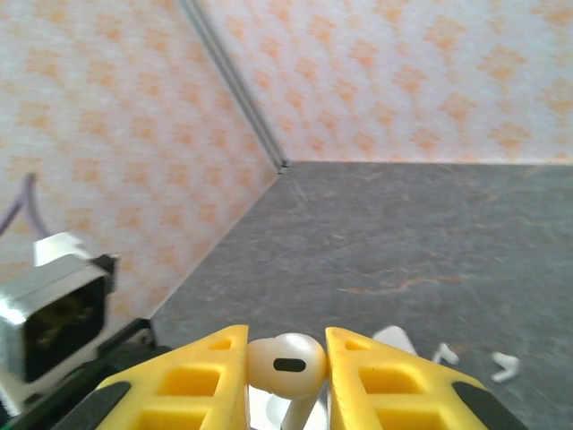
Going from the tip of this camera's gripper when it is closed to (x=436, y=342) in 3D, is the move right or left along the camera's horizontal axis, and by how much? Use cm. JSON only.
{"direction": "right", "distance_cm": 17.4}

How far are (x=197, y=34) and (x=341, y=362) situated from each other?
88.4 cm

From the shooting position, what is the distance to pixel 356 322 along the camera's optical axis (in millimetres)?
482

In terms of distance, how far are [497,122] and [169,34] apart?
676mm

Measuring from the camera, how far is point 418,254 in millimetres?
520

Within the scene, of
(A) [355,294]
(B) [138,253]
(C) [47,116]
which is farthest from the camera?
(B) [138,253]

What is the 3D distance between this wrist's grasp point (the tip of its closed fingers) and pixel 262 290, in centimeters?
53.6

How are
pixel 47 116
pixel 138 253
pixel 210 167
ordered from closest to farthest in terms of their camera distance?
pixel 47 116, pixel 138 253, pixel 210 167

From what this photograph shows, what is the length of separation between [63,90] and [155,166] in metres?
0.217

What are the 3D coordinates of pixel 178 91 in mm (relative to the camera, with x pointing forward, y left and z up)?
(788, 252, 272)

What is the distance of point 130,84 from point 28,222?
32.7 cm

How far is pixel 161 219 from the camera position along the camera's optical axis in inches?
31.23

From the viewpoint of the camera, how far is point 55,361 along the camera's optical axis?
155mm

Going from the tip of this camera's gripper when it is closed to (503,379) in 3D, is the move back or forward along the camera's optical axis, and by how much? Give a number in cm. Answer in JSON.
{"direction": "forward", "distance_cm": 25.9}

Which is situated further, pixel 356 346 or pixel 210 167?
pixel 210 167

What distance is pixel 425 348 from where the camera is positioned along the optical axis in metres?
0.414

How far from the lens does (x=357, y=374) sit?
0.067 metres

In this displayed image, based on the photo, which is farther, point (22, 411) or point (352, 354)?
point (22, 411)

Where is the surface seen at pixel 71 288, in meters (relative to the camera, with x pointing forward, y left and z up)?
(0.148, 0.094, -0.032)

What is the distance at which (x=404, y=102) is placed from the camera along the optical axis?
647mm

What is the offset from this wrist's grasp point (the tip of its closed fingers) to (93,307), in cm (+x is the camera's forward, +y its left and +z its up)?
(7.0, 9.3, -1.0)

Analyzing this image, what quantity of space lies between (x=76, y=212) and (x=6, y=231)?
0.111 m

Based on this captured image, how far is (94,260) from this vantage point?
0.588ft

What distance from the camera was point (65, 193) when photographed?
25.81 inches

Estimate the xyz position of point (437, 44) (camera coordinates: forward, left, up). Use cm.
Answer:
(54.3, -23.0, 26.2)

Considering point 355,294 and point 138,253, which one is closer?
point 355,294

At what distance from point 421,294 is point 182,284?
19.43 inches
